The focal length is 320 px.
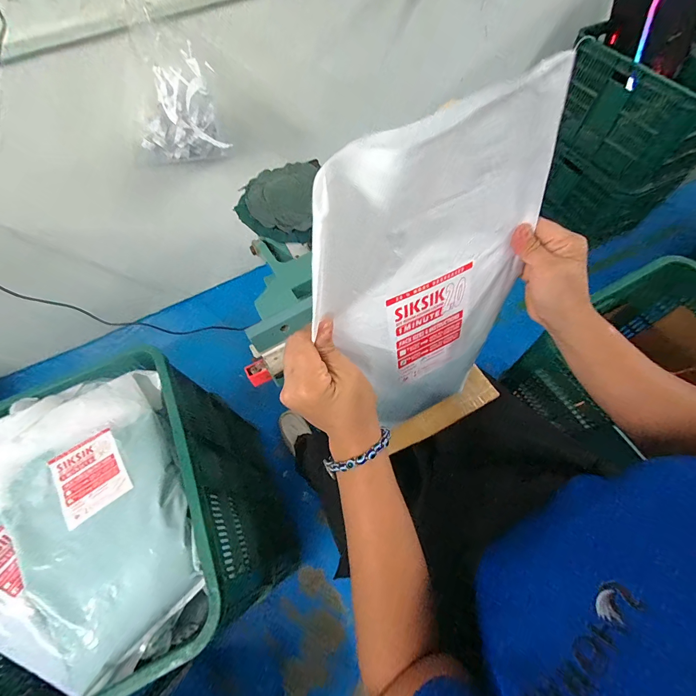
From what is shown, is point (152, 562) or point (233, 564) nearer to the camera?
point (152, 562)

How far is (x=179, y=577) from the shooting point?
45.9 centimetres

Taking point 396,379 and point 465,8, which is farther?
point 465,8

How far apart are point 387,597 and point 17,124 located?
46.13 inches

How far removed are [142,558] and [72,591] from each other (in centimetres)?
9.1

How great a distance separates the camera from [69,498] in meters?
0.49

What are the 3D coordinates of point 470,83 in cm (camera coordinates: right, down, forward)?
(42.0, -91.1, 110.5)

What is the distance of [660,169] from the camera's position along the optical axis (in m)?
1.13

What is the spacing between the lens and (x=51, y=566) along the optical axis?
0.45 meters

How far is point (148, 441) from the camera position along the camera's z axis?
1.799 feet

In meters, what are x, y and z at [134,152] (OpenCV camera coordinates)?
(-0.573, -0.526, 0.862)

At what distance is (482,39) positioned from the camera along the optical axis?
971 millimetres

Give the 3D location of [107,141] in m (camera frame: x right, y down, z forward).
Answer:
(-0.619, -0.532, 0.825)

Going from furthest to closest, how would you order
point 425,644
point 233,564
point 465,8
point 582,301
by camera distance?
point 465,8
point 233,564
point 582,301
point 425,644

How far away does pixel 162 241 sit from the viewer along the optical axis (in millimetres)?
1109

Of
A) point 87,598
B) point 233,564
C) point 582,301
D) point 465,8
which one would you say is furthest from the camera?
point 465,8

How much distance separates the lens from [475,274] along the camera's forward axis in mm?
313

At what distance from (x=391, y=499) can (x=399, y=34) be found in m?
1.24

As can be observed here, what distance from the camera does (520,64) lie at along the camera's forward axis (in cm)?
106.5

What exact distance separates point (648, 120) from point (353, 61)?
977 mm

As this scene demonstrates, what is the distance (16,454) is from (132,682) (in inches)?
15.02

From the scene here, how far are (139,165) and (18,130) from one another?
236mm

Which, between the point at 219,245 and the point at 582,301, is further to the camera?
the point at 219,245
